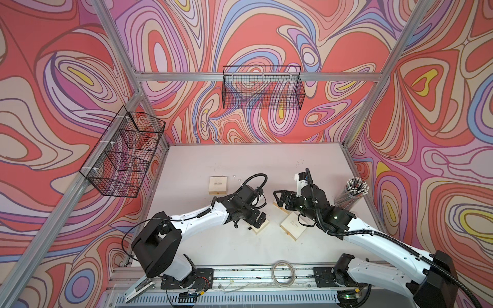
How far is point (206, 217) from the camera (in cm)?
52.9
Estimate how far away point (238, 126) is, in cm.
116.6
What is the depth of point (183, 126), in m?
1.149
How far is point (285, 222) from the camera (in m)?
0.862
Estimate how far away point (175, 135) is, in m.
1.203
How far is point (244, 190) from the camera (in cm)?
67.4
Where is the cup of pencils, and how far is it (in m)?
(354, 189), 0.806 m
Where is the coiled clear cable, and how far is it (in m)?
(290, 265), 0.762 m
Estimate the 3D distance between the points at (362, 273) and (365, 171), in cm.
65.5
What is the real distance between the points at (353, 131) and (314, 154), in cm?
27.5
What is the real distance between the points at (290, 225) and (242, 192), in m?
0.333
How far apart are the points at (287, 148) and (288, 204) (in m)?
0.596
